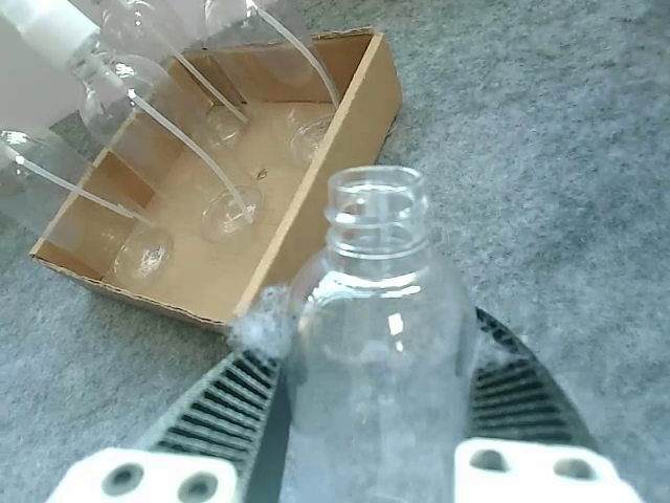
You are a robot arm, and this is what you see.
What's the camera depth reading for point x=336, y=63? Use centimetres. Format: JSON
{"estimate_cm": 24.5}
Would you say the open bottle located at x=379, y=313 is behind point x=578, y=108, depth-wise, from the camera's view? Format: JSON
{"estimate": false}
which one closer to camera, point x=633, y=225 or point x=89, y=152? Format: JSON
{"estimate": "point x=633, y=225"}
